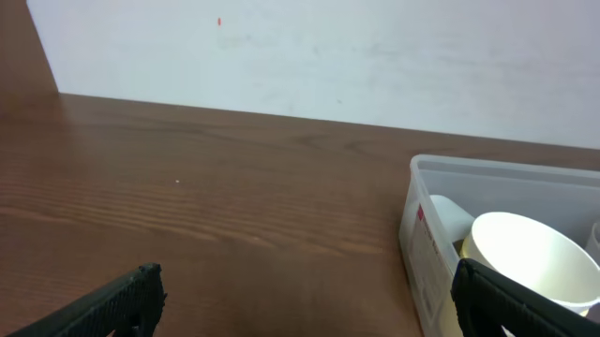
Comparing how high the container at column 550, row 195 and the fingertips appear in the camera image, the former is higher.
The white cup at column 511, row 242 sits 18.0 cm from the gripper's fingertips.
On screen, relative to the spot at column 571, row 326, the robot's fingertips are higher.
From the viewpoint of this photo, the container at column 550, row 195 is 31.5 cm away.
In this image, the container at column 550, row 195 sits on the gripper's right.
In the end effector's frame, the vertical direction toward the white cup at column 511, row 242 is down.
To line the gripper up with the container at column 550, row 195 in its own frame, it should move 26.1 cm right and 9.1 cm down.
